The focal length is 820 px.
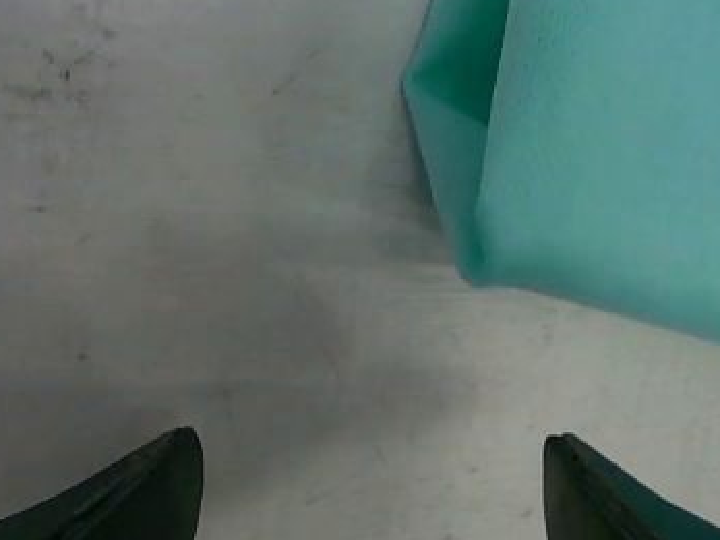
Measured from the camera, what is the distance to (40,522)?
97 mm

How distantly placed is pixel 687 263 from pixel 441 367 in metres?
0.06

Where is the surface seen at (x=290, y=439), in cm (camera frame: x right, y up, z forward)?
(-1.4, -3.5, 16.7)

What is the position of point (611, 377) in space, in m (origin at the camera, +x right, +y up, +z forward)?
(0.065, -0.028, 0.205)

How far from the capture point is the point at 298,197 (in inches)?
6.10

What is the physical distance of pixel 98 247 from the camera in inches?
5.54

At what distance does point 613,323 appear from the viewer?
0.659ft

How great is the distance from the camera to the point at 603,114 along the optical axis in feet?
0.49

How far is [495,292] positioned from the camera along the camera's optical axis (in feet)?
0.60

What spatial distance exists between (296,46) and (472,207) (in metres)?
0.04

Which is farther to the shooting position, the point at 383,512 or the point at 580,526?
the point at 383,512

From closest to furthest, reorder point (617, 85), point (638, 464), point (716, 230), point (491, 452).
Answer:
1. point (617, 85)
2. point (716, 230)
3. point (491, 452)
4. point (638, 464)

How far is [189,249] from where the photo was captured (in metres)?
0.15

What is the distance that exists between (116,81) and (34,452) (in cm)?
6.5

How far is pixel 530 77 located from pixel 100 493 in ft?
0.31

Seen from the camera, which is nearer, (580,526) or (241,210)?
(580,526)

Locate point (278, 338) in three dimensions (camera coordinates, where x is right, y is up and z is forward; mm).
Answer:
(-16, -14, 160)

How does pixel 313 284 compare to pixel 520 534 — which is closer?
pixel 313 284

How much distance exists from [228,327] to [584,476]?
7.3 cm

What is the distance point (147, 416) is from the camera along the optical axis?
0.15 m

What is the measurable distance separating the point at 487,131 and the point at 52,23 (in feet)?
0.24

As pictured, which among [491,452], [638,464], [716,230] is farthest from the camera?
[638,464]

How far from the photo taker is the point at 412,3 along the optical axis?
0.510 ft
